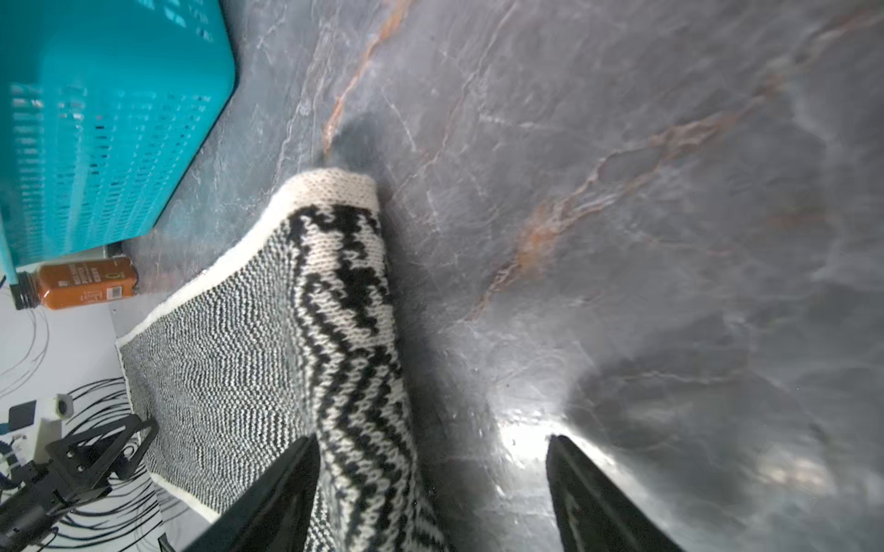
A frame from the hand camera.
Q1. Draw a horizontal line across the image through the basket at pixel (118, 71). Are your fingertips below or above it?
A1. Below.

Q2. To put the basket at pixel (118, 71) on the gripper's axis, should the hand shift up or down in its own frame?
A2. up

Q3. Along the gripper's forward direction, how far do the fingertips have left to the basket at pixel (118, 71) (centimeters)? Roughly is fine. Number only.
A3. 11

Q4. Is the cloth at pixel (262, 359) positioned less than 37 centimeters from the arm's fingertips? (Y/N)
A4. Y.

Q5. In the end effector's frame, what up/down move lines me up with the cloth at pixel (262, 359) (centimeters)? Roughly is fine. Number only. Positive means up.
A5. -5

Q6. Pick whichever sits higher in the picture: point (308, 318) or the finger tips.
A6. Point (308, 318).

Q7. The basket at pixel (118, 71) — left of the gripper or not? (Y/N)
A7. Y.

